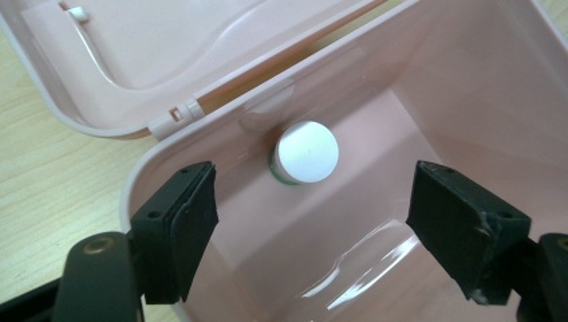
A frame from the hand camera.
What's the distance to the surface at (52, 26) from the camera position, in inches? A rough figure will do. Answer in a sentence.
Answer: The surface at (52, 26) appears at a camera distance of 5 in.
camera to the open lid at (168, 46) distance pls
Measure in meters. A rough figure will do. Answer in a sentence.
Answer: In this image, the depth of the open lid at (168, 46) is roughly 0.14 m.
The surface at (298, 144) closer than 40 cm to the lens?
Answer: Yep.
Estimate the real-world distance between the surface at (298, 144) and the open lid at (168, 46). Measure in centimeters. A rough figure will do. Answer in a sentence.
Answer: Measured point to point, the surface at (298, 144) and the open lid at (168, 46) are 9 cm apart.
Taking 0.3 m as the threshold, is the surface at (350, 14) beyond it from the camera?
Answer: Nope.
